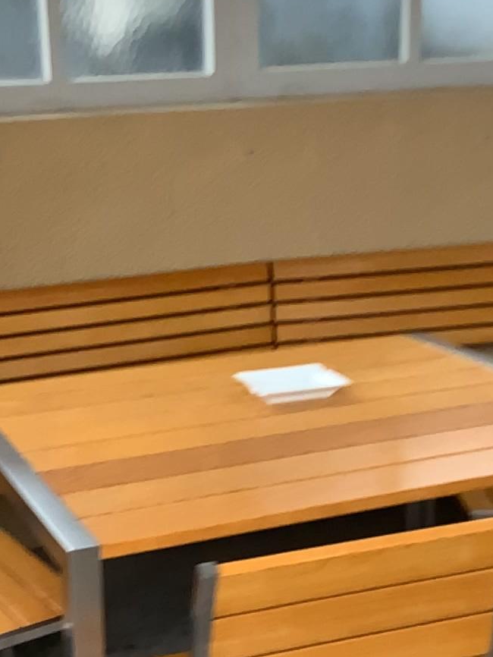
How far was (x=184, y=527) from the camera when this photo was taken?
1773 millimetres

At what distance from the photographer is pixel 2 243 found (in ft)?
10.8

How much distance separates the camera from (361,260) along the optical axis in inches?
145

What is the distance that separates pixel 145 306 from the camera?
3.42 metres

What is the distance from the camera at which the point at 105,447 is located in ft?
6.84

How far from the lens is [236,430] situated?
2.20 metres

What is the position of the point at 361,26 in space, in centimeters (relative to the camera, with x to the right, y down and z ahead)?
(35, -92, 376)

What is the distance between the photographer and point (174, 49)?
142 inches

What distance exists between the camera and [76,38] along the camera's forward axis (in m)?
3.47

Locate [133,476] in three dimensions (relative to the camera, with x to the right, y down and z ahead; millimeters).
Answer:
(-184, 242, 1958)

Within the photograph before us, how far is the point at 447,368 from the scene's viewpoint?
261 cm
